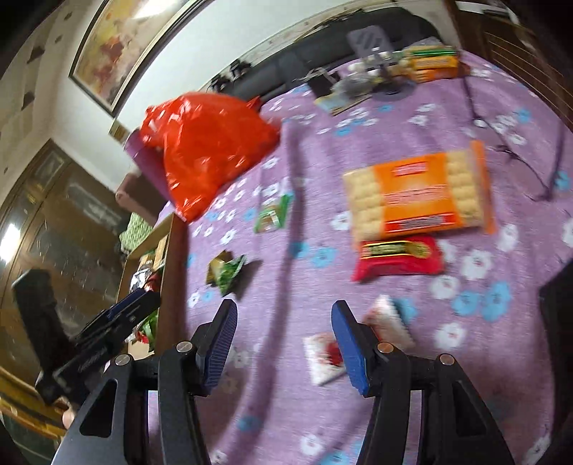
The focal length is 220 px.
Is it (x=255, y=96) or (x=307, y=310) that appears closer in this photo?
(x=307, y=310)

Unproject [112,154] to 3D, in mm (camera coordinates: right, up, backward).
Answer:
(-2250, 1216, -2059)

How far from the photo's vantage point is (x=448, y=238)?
0.435ft

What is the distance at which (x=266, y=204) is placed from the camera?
285mm

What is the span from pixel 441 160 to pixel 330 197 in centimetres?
12.8

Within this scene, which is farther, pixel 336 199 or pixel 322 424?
pixel 336 199

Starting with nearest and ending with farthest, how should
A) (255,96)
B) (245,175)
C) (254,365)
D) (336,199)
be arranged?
(254,365) < (336,199) < (245,175) < (255,96)

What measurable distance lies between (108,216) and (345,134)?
3559mm

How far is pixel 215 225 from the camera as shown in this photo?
0.341 metres

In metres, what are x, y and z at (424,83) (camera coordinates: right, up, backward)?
(0.231, 0.266, -0.225)

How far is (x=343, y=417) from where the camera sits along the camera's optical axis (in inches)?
4.40

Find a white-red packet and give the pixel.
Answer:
(324, 358)

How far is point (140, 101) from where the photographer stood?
1449mm

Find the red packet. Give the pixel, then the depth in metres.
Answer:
[398, 258], 0.137 metres

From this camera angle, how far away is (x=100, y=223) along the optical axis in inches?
94.38

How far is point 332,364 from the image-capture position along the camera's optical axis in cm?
13.2

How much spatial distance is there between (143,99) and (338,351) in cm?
242.1

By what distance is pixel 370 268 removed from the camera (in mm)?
149

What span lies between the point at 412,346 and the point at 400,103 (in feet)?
1.030
